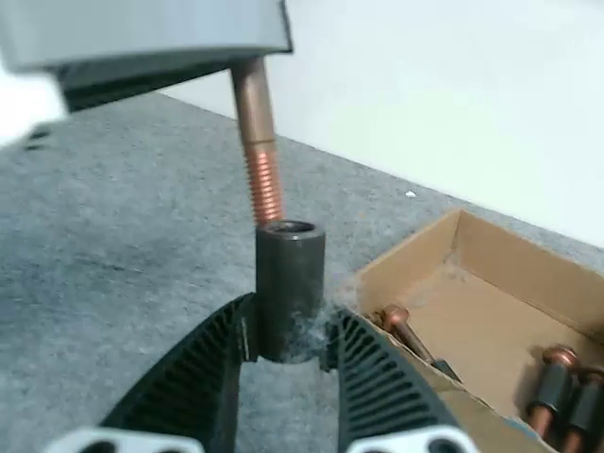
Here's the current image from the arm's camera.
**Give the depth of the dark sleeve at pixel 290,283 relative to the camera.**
Roughly 10.5cm.

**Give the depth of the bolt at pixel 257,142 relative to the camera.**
Roughly 11.9cm.

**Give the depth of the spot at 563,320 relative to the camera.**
Roughly 31.4cm.

